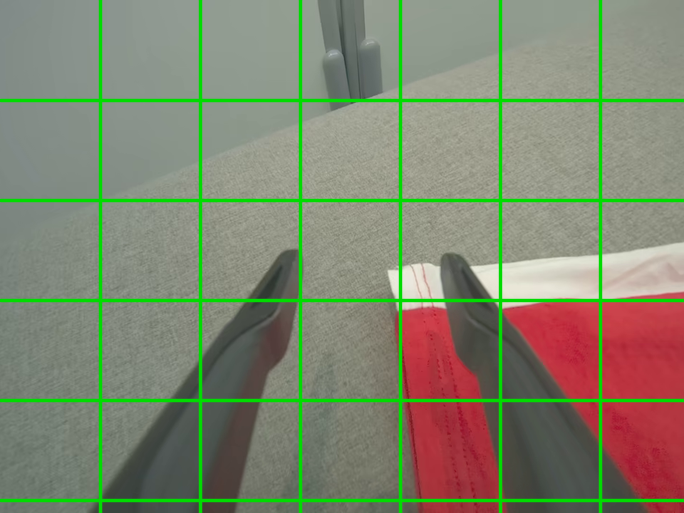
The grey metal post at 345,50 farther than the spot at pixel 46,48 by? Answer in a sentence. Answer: The offset in depth of the grey metal post at 345,50 relative to the spot at pixel 46,48 is 6.9 inches.
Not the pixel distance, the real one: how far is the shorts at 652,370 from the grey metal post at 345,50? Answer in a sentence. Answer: The direct distance between the shorts at 652,370 and the grey metal post at 345,50 works out to 25.1 inches.
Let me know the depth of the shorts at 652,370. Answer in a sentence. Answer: In this image, the depth of the shorts at 652,370 is roughly 5.1 inches.
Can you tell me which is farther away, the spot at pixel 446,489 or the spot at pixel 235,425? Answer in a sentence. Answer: Of the spot at pixel 446,489 and the spot at pixel 235,425, the more distant from the viewpoint is the spot at pixel 446,489.
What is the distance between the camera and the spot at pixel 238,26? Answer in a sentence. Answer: Along the camera's viewing axis, the spot at pixel 238,26 is 19.7 inches out.
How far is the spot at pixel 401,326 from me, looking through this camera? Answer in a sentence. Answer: The z-distance from the camera to the spot at pixel 401,326 is 5.7 inches.
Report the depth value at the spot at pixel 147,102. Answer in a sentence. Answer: From the lens, the spot at pixel 147,102 is about 20.6 inches away.
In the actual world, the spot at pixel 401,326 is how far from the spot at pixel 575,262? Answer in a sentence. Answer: In the real scene, the spot at pixel 401,326 and the spot at pixel 575,262 are separated by 3.6 inches, point to point.
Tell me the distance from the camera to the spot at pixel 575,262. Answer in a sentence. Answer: The spot at pixel 575,262 has a depth from the camera of 6.2 inches.
